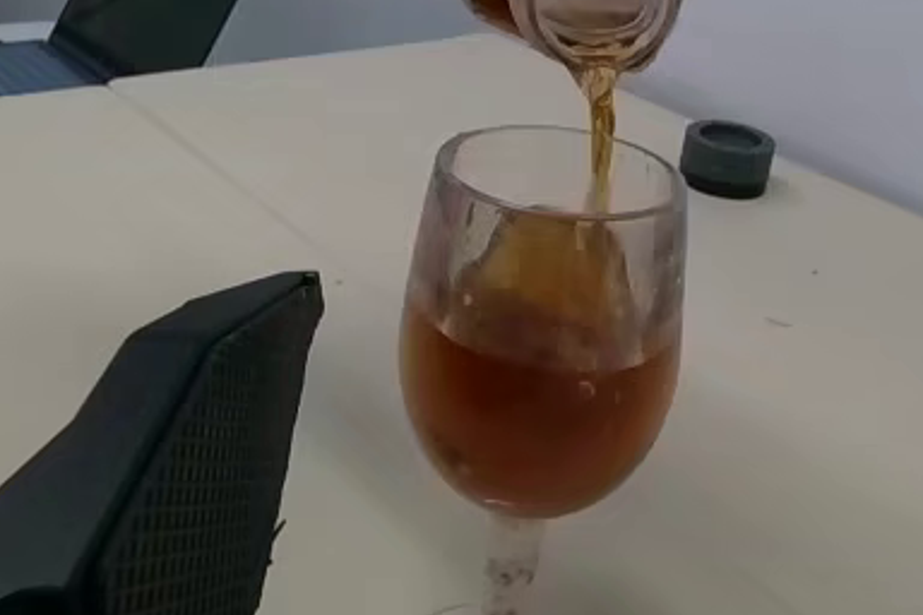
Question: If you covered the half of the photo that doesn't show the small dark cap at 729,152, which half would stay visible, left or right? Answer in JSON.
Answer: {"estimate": "right"}

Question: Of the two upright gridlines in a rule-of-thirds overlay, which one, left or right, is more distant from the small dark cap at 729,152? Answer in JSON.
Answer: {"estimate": "left"}

